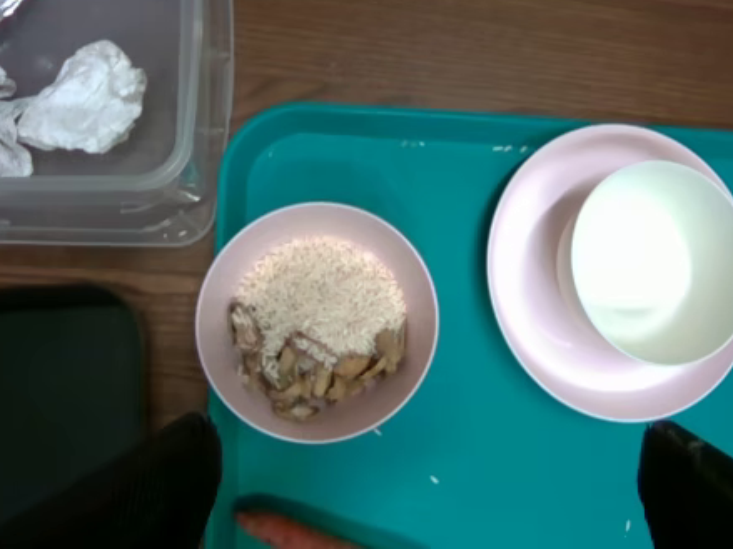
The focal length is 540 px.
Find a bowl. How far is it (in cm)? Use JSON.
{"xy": [336, 221], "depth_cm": 29.4}
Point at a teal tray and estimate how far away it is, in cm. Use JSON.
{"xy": [488, 471], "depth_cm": 32.7}
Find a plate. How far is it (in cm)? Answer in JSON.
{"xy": [618, 389], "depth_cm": 34.1}
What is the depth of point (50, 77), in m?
0.299
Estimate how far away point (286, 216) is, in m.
0.283
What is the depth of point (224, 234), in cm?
30.1
